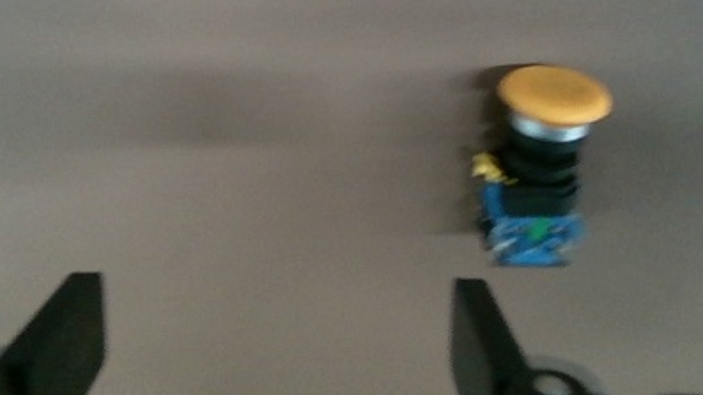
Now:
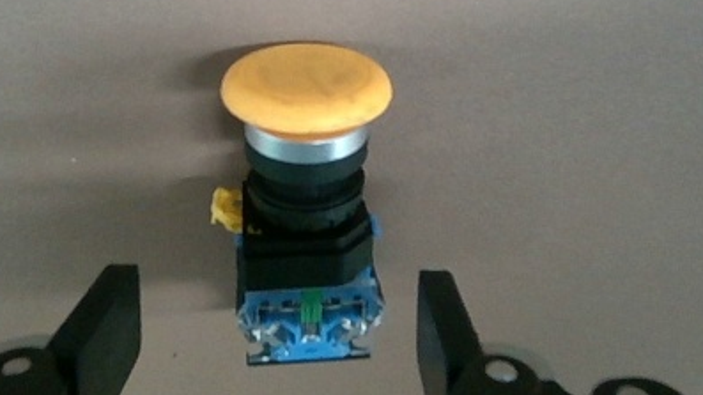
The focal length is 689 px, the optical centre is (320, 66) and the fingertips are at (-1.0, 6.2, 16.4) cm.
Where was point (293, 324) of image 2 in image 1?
[524, 240]
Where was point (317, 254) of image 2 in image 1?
[546, 197]
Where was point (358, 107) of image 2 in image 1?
[588, 111]
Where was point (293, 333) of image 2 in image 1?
[522, 246]
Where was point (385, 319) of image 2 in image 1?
[582, 241]
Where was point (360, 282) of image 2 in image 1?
[568, 217]
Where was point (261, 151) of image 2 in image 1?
[521, 132]
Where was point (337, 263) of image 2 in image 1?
[556, 204]
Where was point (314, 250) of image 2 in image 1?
[544, 194]
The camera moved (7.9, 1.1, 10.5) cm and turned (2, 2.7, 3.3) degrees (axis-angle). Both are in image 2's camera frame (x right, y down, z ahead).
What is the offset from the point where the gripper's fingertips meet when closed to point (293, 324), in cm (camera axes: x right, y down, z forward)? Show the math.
In image 1: (524, 240)
Lens distortion: small
Corrected for the turn = (524, 240) rotated by (-2, -2.7, -3.3) degrees = (501, 252)
Parallax in x = 501 - 293 = 208 px
Pixels from centre = 501 - 320 = 181 px
Depth = (focal length * move right - pixels from centre * move ahead) / parallax = (689 * 7.9 - 181 * 10.5) / 208 = (5443.1 - 1900.5) / 208 = 3542.6 / 208 = 17.0 cm
Right of the camera = (x - centre x) * depth / focal length = (293 - 320) * 17.0 / 689 = -0.7 cm
Down from the camera = (y - centre y) * depth / focal length = (324 - 66) * 17.0 / 689 = 6.4 cm
Offset = (right, down, depth) - fingertips = (-0.7, 6.4, 17.0) - (-1.0, 6.2, 16.4) = (0.3, 0.2, 0.6) cm
Would the fingertips close on that exact spot? maybe
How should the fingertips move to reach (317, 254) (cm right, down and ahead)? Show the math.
In image 1: (546, 197)
Lens distortion: small
Corrected for the turn = (546, 197) rotated by (-2, -2.7, -3.3) degrees = (520, 208)
Parallax in x = 520 - 317 = 203 px
Pixels from centre = 520 - 320 = 200 px
Depth = (focal length * move right - pixels from centre * move ahead) / parallax = (689 * 7.9 - 200 * 10.5) / 203 = (5443.1 - 2100) / 203 = 3343.1 / 203 = 16.5 cm
Right of the camera = (x - centre x) * depth / focal length = (317 - 320) * 16.5 / 689 = -0.1 cm
Down from the camera = (y - centre y) * depth / focal length = (254 - 66) * 16.5 / 689 = 4.5 cm
Offset = (right, down, depth) - fingertips = (-0.1, 4.5, 16.5) - (-1.0, 6.2, 16.4) = (0.9, -1.7, 0.1) cm
Would the fingertips close on that exact spot? maybe
